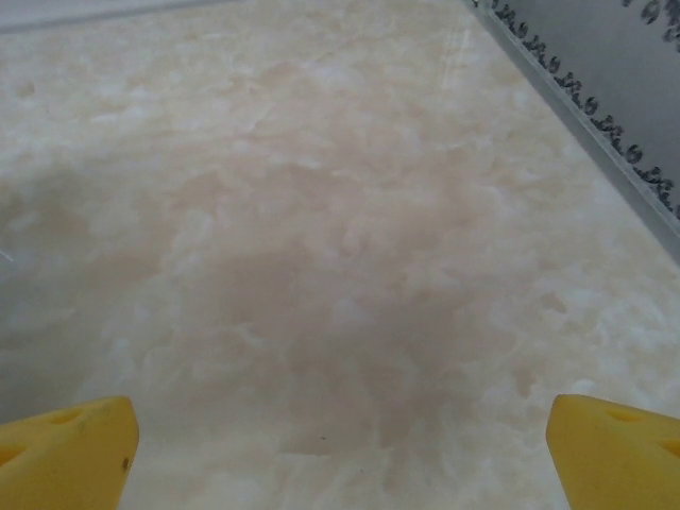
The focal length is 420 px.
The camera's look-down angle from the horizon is 58 degrees.
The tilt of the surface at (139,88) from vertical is 90 degrees.
